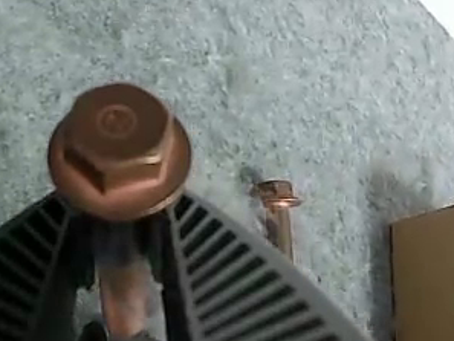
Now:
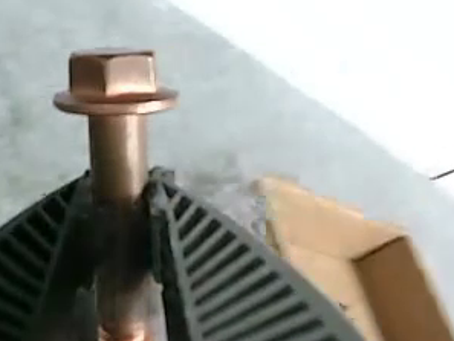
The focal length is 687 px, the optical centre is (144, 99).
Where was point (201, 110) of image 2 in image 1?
[410, 110]
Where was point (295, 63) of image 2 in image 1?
out of view
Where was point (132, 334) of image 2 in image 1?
moved
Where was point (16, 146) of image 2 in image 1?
[227, 106]
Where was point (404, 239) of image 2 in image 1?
out of view
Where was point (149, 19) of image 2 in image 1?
out of view
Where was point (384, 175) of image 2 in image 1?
out of view
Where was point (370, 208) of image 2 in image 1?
out of view
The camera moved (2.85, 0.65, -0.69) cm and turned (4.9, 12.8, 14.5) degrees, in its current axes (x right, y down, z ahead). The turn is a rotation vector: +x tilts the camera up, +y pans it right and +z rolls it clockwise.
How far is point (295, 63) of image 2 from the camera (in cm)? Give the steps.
In image 1: out of view, so can't triangulate
Depth by eye: about 56.5 cm
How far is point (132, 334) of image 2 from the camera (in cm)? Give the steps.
In image 1: it moved, so can't triangulate
Depth by eye: about 11.0 cm
